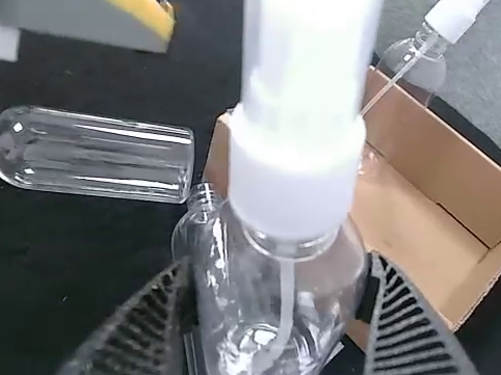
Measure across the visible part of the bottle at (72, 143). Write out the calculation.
Real size ≈ 4.1 cm
Endpoints: (68, 193), (75, 113)
Apparent size = √((75 − 68)² + (193 − 113)²) = 80 px
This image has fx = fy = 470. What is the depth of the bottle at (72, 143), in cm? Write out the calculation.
Depth = focal length × real size / apparent size = 470 × 4.1 / 80 = 24.1 cm
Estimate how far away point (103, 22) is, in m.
0.13
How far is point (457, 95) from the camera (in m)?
0.46
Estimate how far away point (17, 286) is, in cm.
21.8
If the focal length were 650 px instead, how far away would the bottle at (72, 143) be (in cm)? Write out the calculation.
Depth = focal length × real size / apparent size = 650 × 4.1 / 80 = 33.3 cm
